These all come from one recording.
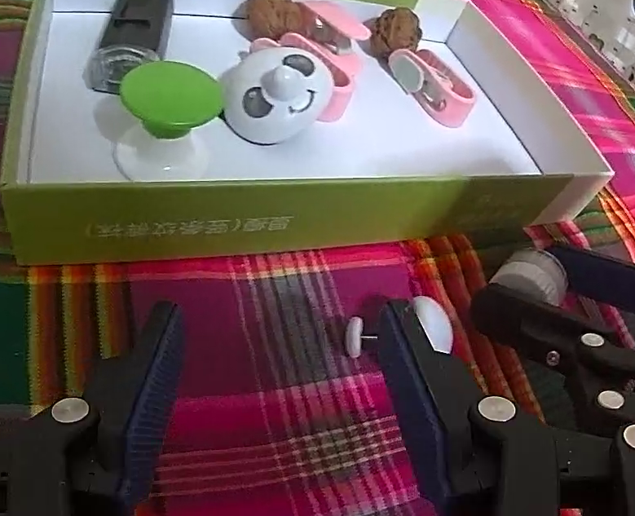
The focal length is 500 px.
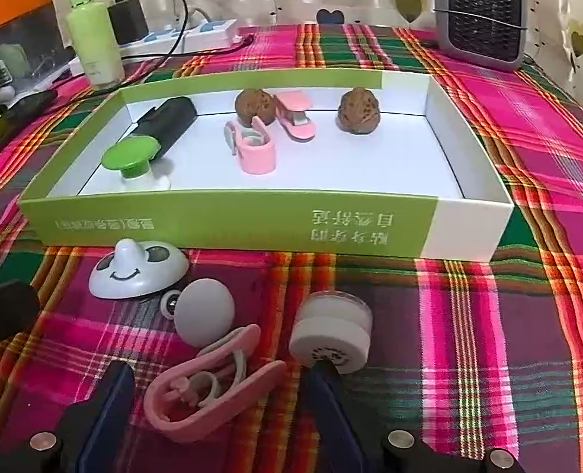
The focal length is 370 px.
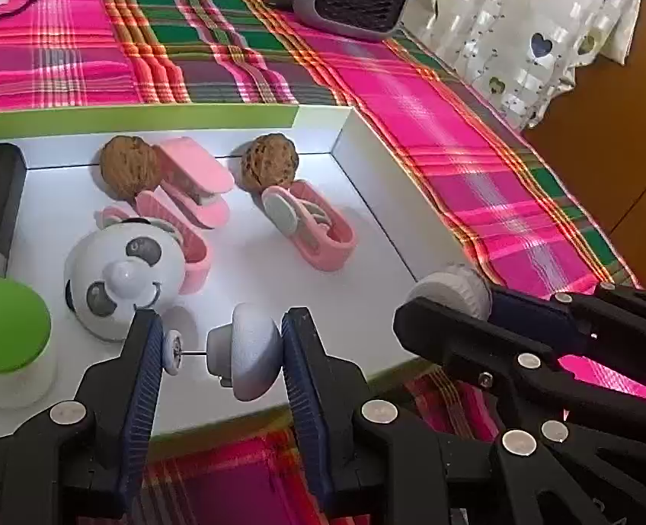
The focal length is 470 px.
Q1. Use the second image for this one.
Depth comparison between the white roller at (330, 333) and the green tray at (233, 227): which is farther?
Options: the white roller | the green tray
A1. the green tray

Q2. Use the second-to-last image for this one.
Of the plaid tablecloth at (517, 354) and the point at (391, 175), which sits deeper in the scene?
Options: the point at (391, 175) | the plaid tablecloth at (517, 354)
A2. the point at (391, 175)

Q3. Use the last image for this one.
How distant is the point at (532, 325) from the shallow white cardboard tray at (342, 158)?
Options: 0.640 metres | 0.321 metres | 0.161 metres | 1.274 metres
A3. 0.161 metres

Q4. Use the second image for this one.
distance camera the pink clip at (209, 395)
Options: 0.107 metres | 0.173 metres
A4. 0.107 metres

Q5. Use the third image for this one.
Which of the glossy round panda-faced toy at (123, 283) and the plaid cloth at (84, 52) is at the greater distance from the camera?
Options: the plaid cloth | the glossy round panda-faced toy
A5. the plaid cloth

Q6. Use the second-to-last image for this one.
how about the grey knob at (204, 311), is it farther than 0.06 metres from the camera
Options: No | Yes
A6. Yes

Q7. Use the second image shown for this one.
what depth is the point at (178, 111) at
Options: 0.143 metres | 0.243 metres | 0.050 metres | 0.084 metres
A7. 0.243 metres

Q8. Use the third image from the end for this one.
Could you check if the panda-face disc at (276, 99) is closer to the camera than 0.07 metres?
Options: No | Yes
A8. No

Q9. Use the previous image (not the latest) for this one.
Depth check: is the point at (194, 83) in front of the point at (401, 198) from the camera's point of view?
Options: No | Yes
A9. No

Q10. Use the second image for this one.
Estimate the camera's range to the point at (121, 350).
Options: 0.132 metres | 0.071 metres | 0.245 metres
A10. 0.132 metres

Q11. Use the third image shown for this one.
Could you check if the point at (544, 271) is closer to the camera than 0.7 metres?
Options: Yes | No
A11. Yes

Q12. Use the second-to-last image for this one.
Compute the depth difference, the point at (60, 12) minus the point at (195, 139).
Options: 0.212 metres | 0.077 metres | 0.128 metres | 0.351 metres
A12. 0.212 metres

